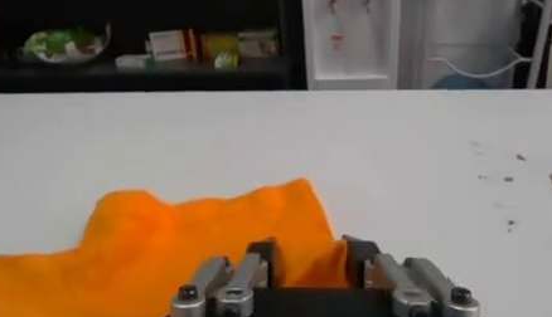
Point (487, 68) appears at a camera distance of 61.8 inches.
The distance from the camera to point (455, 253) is 8.8 inches.
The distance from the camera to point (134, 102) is 17.9 inches.
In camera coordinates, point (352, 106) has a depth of 15.5 inches.
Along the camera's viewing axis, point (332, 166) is 12.2 inches out.
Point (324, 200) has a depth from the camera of 10.9 inches.
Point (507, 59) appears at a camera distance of 60.6 inches.
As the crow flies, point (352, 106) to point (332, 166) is 4.2 inches.
